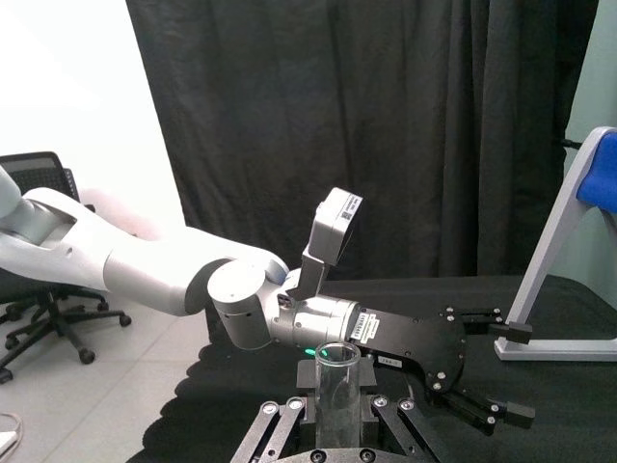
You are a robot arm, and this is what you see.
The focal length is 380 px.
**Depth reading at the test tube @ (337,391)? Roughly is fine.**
The camera's distance to the test tube @ (337,391) comes out to 14 centimeters.

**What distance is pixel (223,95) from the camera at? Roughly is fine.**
Looking through the camera, pixel (223,95) is about 121 centimeters away.

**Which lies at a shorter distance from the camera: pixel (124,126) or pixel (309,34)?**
Between pixel (124,126) and pixel (309,34), the lens is nearest to pixel (309,34).

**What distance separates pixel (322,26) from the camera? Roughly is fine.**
The distance from the camera to pixel (322,26) is 104 centimeters.

